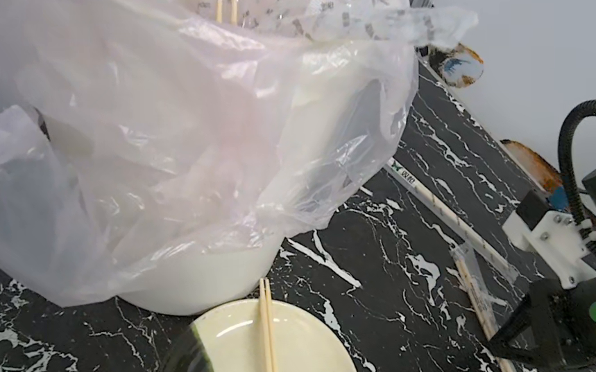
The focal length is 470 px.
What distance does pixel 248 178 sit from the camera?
0.22 meters

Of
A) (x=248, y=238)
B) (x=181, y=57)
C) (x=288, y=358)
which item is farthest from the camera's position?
(x=288, y=358)

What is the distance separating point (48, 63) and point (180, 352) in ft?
0.68

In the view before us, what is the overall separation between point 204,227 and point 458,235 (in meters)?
0.36

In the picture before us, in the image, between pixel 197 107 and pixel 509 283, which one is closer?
pixel 197 107

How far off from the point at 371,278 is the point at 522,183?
29.7 cm

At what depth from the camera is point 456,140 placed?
0.62 metres

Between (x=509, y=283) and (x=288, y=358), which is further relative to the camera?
(x=509, y=283)

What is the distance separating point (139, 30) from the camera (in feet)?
0.60

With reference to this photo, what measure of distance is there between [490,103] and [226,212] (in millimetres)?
617

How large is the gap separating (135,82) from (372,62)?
0.339 feet

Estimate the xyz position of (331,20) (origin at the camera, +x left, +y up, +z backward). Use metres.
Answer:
(-0.015, 0.061, -0.198)

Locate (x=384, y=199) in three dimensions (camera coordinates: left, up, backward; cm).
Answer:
(-9.7, -1.5, -51.2)

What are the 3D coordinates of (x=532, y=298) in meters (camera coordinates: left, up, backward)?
(-0.180, -0.080, -0.329)

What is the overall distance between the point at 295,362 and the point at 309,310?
52 millimetres

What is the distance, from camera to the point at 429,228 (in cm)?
50.0

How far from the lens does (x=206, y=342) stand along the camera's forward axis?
34.9 cm

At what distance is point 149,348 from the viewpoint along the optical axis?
0.35 metres

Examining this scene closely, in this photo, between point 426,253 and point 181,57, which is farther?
point 426,253

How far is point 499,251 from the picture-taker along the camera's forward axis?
504mm

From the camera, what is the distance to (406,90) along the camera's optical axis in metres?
0.27

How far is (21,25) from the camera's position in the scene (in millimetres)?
199

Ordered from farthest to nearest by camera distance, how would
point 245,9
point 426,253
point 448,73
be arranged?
point 448,73
point 426,253
point 245,9
